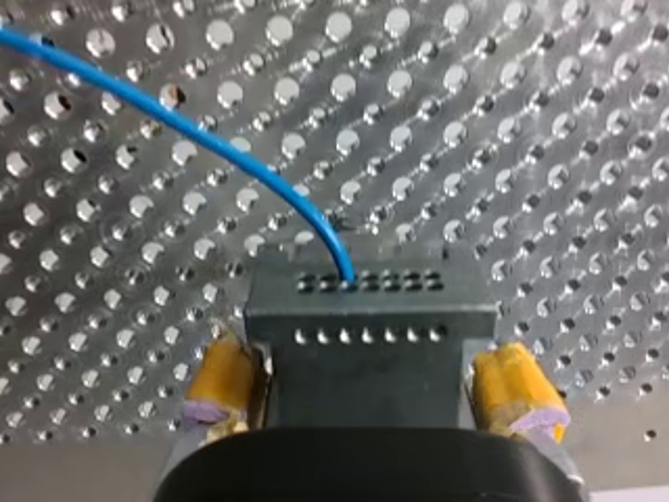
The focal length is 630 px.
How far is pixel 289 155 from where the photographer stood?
0.769 ft

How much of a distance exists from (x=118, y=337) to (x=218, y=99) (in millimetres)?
113

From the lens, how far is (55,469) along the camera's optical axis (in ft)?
1.004

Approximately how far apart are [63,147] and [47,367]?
0.333 ft

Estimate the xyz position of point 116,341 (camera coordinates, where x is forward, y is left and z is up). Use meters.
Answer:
(0.272, 0.093, -0.039)

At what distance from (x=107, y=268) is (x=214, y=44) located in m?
0.099

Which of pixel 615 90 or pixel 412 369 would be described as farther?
pixel 615 90

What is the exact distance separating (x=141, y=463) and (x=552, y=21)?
0.261m

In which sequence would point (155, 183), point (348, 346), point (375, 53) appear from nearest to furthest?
point (348, 346)
point (375, 53)
point (155, 183)

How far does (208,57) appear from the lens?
0.719 ft

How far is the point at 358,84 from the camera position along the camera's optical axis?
0.223 m

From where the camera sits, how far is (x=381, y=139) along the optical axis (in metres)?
0.232

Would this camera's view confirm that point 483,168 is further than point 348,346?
Yes

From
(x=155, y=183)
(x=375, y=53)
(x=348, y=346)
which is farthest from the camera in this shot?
(x=155, y=183)

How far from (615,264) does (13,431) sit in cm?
27.7

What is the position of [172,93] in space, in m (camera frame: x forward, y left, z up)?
(0.223, 0.056, 0.055)

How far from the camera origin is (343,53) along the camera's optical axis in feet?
0.716

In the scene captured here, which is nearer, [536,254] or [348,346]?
[348,346]

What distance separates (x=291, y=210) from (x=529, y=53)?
10.3 centimetres

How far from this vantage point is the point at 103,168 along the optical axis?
0.778 feet

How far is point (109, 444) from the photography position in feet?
0.980

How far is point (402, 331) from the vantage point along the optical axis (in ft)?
0.404

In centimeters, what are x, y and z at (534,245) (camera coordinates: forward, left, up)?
(25.2, -8.1, 0.2)
